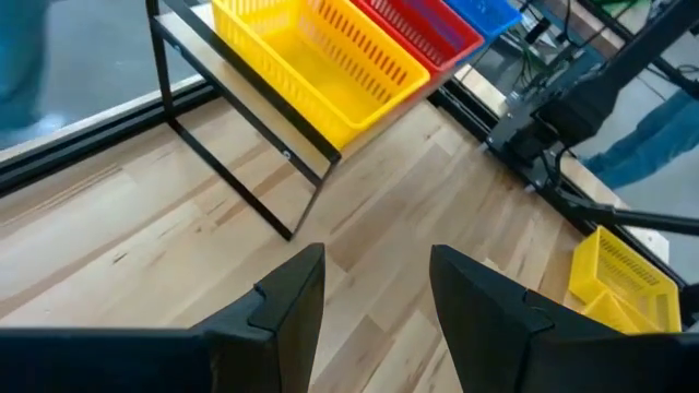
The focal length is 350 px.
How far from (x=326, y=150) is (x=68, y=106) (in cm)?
139.4

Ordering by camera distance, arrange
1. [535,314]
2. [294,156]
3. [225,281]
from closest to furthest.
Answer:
[535,314], [294,156], [225,281]

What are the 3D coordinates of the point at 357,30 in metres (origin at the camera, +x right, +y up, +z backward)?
(0.005, 0.151, -0.314)

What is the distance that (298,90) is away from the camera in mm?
250

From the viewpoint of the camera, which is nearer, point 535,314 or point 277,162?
point 535,314

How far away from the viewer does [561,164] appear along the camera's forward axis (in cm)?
67.4

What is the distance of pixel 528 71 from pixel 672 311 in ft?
7.614

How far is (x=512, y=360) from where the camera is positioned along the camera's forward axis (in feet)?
0.209

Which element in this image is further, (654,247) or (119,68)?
(119,68)

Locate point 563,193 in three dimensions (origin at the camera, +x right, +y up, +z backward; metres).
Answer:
(0.366, 0.010, -0.610)

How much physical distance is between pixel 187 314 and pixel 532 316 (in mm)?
332

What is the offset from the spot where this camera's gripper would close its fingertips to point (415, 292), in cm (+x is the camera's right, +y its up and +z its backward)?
(6.7, -9.4, -32.2)

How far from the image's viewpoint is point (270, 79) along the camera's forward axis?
0.265 metres

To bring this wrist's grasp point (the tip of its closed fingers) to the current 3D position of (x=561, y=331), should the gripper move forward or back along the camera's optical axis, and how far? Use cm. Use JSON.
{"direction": "back", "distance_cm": 5.1}

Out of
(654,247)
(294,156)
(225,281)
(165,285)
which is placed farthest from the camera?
(654,247)

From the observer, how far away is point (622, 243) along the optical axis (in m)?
0.554

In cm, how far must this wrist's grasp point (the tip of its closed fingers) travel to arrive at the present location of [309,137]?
16.0

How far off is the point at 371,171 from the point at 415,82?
221mm

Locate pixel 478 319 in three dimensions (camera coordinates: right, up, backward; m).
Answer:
(0.027, -0.026, -0.075)

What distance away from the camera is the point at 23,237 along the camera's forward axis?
30.5 centimetres

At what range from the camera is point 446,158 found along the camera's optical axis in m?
0.579

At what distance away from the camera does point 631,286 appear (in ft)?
1.899

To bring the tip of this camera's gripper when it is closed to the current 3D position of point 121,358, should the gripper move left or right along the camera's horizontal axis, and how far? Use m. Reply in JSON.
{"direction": "left", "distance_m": 0.033}

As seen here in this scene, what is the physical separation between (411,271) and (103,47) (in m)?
1.576

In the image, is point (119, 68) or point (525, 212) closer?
point (525, 212)

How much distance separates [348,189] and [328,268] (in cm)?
11.6

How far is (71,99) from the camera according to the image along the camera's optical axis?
1.229m
